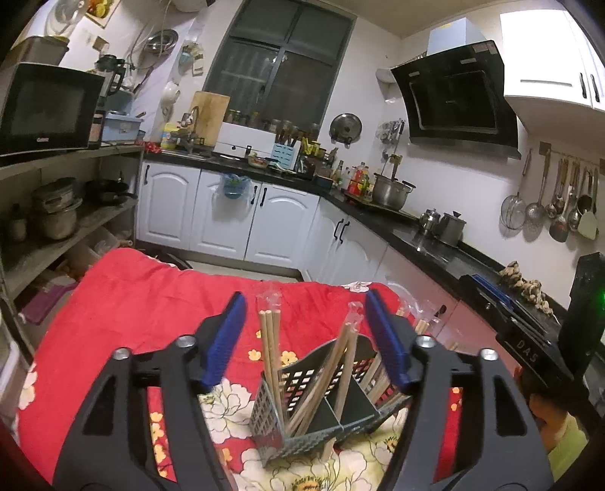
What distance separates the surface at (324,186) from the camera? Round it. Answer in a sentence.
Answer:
The camera sees the surface at (324,186) at a depth of 6 feet.
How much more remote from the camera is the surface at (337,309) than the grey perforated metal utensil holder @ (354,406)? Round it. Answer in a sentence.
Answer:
The front-to-back separation from the grey perforated metal utensil holder @ (354,406) back to the surface at (337,309) is 1 foot.
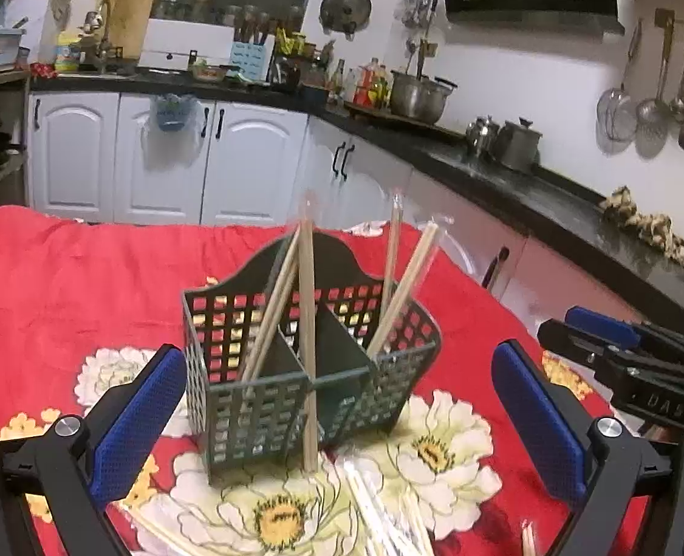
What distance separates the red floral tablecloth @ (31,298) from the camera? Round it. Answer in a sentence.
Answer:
The camera sees the red floral tablecloth @ (31,298) at a depth of 1 foot.
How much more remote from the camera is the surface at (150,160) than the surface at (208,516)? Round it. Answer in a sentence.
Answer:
The front-to-back separation from the surface at (208,516) back to the surface at (150,160) is 4 feet.
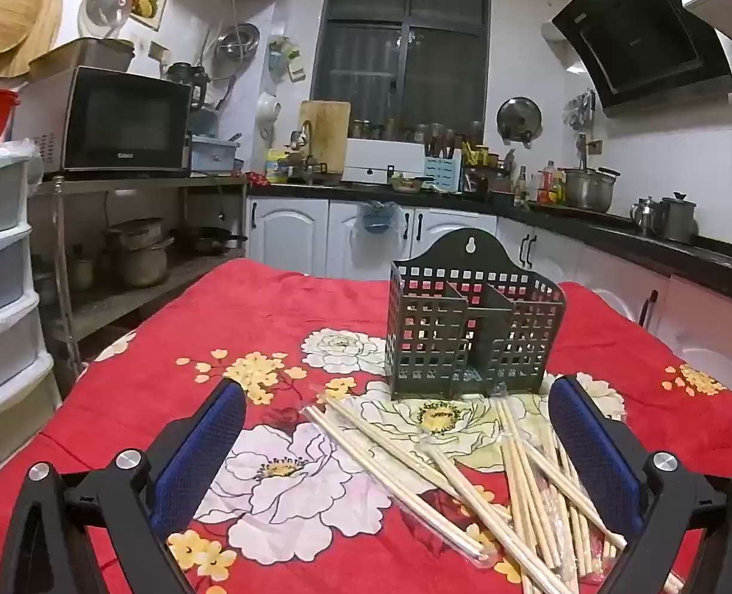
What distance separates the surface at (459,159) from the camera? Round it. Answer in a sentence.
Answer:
The camera sees the surface at (459,159) at a depth of 7 feet.
